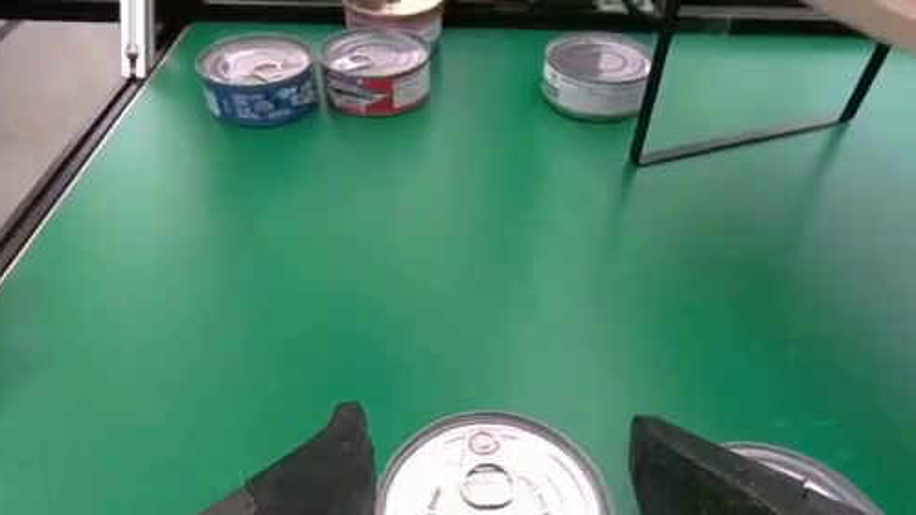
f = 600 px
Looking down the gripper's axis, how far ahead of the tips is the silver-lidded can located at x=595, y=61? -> 41.7 cm
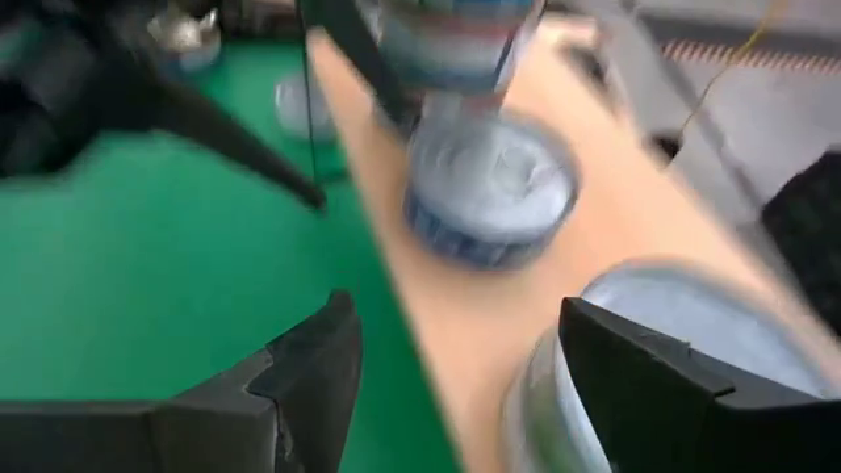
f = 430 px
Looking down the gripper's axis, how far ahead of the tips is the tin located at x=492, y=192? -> 9.7 cm
